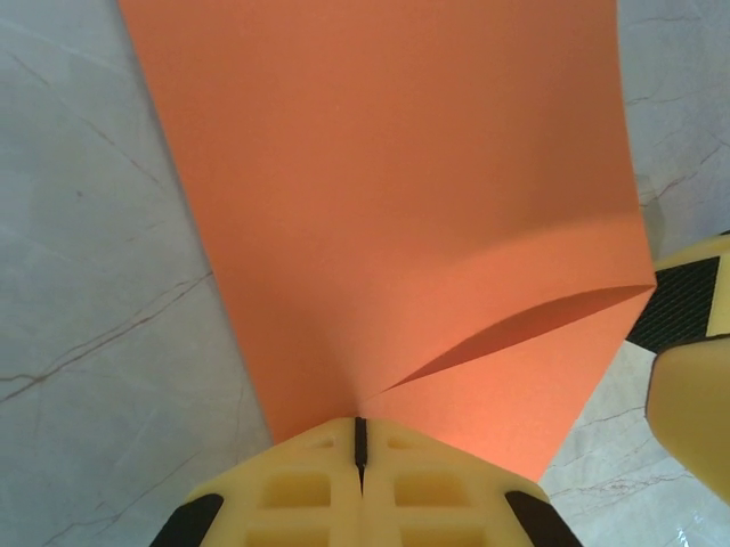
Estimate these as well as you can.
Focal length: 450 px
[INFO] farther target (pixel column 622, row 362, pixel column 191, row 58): pixel column 622, row 362
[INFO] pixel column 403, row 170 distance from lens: 84 mm
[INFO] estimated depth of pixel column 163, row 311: 72 mm
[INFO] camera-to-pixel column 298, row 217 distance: 77 mm
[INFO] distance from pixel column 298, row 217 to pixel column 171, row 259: 22 mm
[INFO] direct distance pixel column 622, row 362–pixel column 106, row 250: 136 mm
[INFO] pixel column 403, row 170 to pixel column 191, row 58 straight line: 40 mm
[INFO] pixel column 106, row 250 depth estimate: 66 mm
